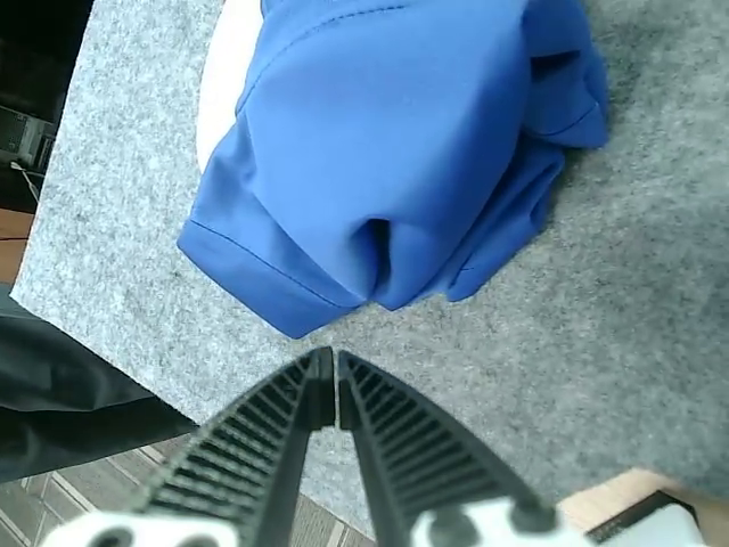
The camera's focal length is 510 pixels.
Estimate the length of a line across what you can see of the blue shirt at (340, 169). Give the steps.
True span ≈ 15.2 cm
Edge pixels: (201, 169), (560, 169)
Span in pixels = 560 - 201 = 359 px
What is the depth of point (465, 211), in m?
0.162
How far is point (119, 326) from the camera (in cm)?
34.6
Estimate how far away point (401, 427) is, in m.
0.100
